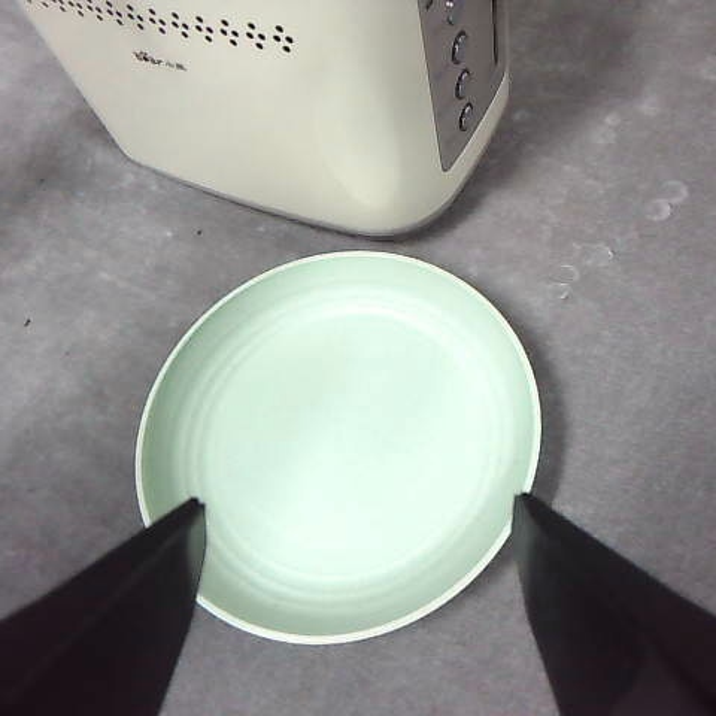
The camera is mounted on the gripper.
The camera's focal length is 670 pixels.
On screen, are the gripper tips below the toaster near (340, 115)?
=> Yes.
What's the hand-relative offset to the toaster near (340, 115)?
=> Left: 0.008 metres / up: 0.063 metres / forward: 0.222 metres.
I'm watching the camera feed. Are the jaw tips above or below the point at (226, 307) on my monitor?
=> Below.
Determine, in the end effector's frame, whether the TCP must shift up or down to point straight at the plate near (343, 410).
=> Down.
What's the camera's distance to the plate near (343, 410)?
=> About 0.356 metres.
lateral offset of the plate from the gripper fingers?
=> Left: 0.008 metres.
